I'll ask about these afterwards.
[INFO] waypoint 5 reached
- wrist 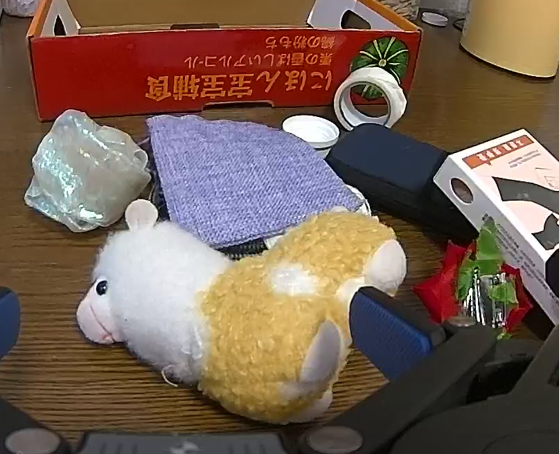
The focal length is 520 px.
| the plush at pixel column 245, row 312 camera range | 178 millimetres |
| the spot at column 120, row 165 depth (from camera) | 259 millimetres |
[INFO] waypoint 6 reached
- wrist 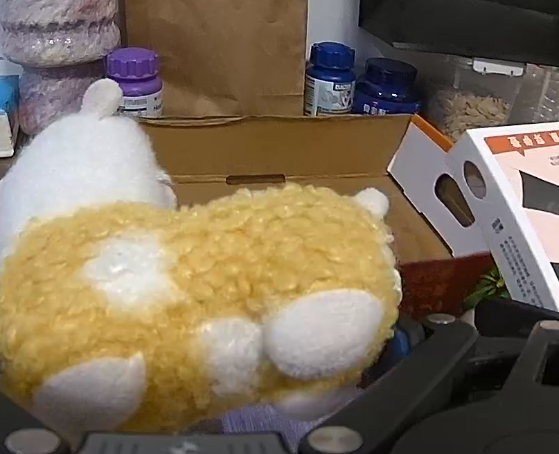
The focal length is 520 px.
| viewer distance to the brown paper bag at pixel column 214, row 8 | 510 millimetres |
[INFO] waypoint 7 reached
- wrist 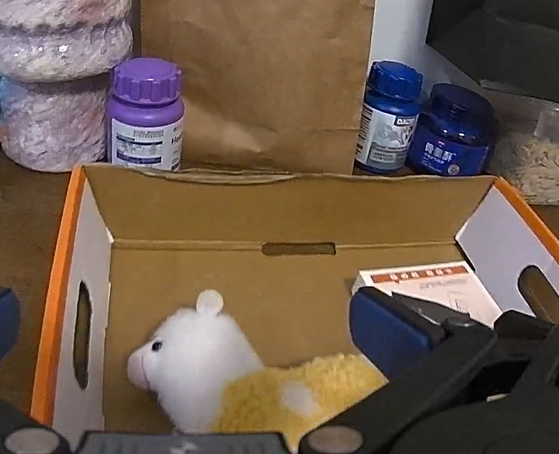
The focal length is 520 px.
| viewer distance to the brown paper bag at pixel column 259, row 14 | 392 millimetres |
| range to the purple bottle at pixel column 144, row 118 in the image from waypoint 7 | 381 millimetres |
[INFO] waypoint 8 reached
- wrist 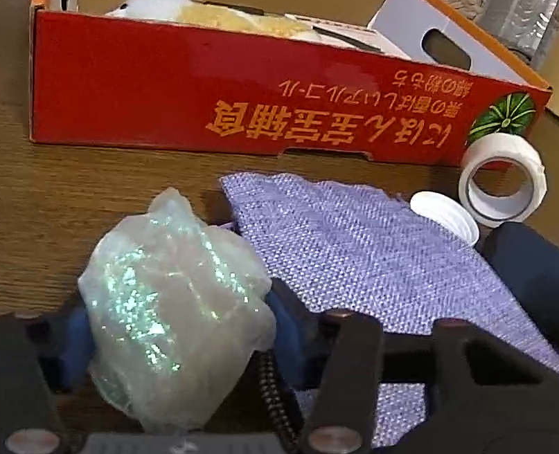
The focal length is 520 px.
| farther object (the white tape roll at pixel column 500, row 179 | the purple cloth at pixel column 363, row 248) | the white tape roll |
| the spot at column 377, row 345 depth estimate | 95 millimetres |
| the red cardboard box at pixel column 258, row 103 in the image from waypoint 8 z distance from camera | 248 millimetres |
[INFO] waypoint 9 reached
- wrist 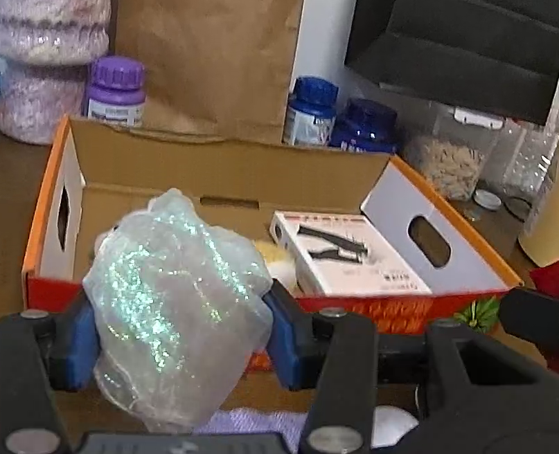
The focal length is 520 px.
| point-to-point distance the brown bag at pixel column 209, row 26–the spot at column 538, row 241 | 439 millimetres |
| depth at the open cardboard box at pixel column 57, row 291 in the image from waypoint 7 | 227 millimetres |
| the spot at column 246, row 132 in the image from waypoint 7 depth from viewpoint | 452 millimetres |
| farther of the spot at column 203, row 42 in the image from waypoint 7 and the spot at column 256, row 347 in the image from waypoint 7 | the spot at column 203, row 42 in the image from waypoint 7 |
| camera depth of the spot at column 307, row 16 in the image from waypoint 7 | 396 millimetres |
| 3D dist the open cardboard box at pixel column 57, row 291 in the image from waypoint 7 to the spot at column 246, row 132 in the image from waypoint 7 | 263 millimetres |
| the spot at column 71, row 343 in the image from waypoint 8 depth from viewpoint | 100 millimetres |
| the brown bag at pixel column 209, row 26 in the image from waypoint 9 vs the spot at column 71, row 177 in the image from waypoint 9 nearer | the spot at column 71, row 177 in the image from waypoint 9 |
